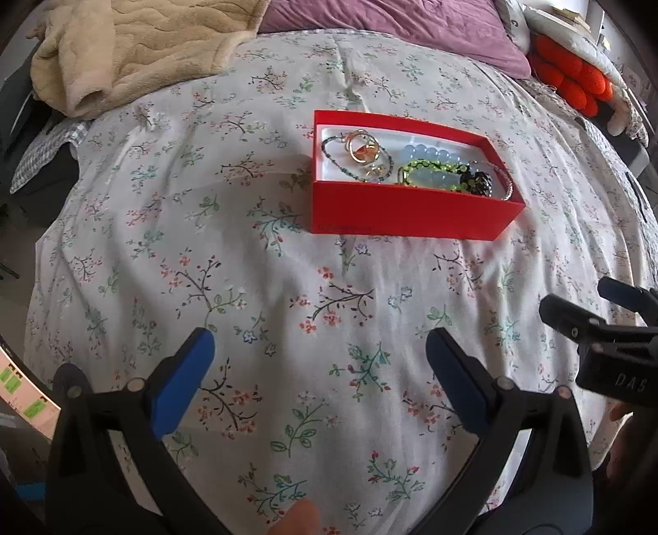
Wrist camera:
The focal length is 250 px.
[request] Range to the point at <191, 254> (inches)? Format: JSON
[reply] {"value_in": 7.5}
[request] What is the true 3D distance from the point at <331, 155> to the red box located at <411, 214> (inches)? Format: JSON
[reply] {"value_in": 2.9}
[request] Q: distance between the point at <475, 306> and the jewelry located at <411, 165> (inches)? Format: JSON
[reply] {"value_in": 4.9}
[request] Of the two, the bed located at <247, 268> and the point at <318, 352>, which is closest to the camera? Format: JSON
[reply] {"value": "point at <318, 352>"}
